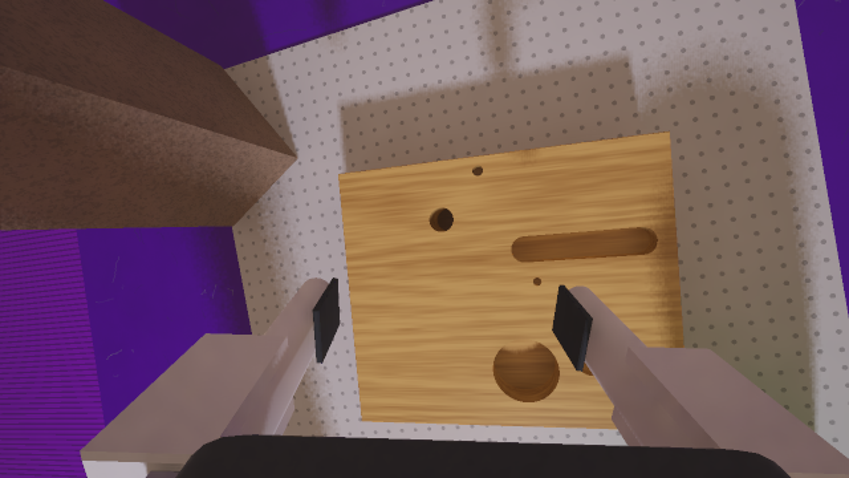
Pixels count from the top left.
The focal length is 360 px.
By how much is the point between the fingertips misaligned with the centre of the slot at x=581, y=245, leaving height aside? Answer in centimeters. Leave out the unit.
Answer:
6.7
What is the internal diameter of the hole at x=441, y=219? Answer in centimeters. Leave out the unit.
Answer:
1.4
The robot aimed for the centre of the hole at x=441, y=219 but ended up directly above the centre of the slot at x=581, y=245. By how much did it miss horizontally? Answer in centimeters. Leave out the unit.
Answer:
7.8
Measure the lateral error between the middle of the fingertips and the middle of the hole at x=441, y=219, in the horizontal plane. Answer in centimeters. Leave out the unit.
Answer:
3.7
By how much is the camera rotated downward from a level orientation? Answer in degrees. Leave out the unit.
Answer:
78
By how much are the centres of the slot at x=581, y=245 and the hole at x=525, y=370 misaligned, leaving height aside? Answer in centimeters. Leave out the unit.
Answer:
7.7
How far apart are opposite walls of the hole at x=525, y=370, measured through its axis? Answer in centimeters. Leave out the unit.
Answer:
3.6
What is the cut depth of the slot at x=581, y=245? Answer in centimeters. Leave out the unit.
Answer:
1.0
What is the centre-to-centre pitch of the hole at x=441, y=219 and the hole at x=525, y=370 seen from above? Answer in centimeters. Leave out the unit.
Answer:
9.8
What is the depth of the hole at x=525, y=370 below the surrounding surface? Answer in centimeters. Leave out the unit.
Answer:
1.6
